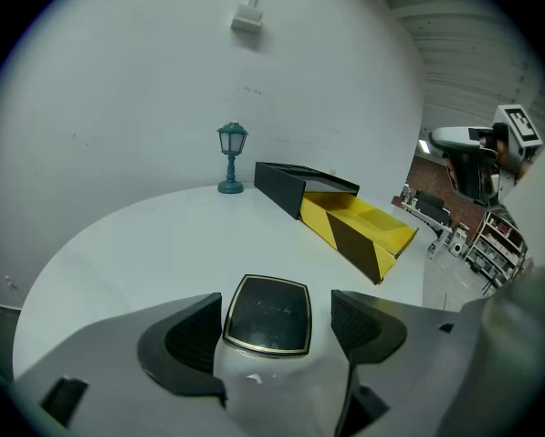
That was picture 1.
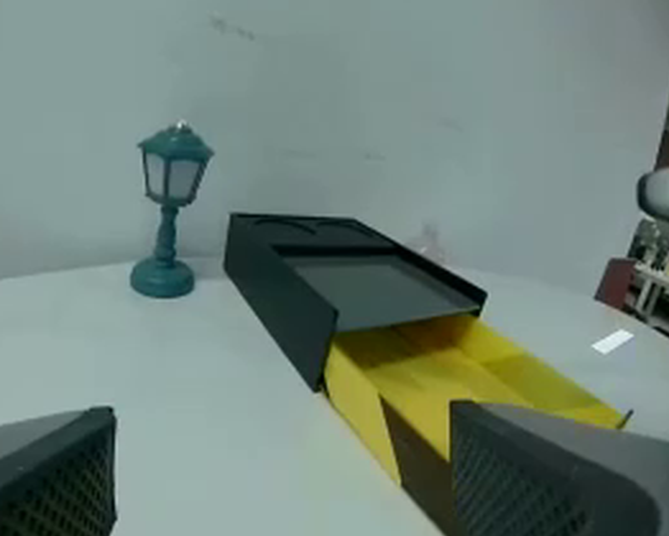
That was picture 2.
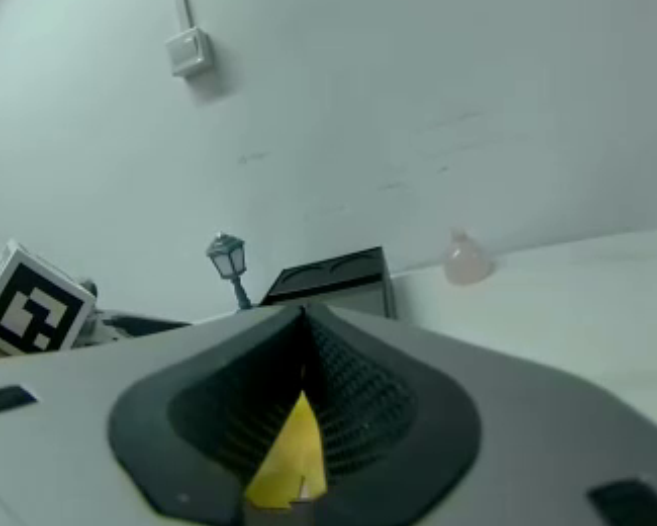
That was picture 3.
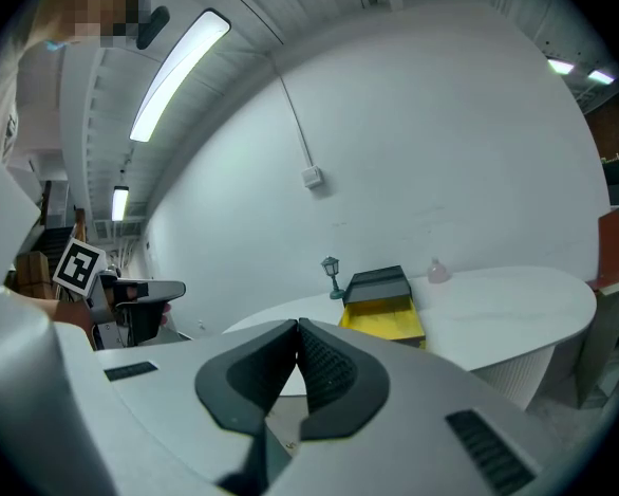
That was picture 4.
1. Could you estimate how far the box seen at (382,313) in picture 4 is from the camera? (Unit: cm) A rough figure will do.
45 centimetres.
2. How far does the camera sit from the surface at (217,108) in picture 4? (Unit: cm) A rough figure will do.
106 centimetres.
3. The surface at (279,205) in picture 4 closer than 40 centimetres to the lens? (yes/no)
No.
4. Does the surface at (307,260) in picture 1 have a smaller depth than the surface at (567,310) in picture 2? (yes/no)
Yes.
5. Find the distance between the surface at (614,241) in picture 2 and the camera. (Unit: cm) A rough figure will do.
146 centimetres.
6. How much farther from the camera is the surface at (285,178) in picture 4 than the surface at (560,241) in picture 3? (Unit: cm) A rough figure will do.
28 centimetres.
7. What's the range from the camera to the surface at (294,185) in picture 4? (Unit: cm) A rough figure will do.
84 centimetres.
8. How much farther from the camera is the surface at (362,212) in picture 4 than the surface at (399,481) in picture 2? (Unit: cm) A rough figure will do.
46 centimetres.
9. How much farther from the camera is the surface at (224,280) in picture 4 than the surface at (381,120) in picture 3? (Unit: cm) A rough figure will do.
68 centimetres.
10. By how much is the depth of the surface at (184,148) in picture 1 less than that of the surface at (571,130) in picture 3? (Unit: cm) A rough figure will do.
13 centimetres.
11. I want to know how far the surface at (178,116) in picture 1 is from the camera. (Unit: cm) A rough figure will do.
30 centimetres.
